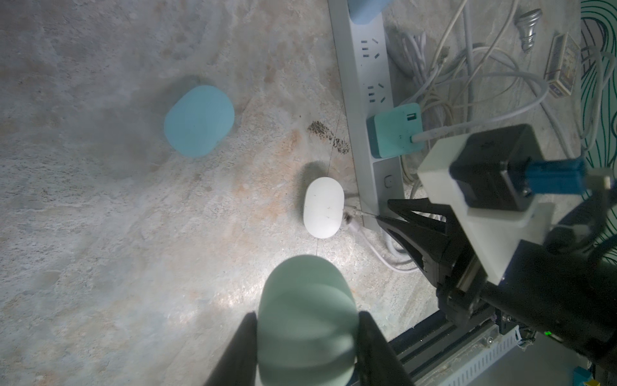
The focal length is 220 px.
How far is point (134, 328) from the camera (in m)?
0.19
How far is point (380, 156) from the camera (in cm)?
22.5
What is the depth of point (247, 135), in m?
0.21
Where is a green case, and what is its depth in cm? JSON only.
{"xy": [305, 337], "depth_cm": 7.9}
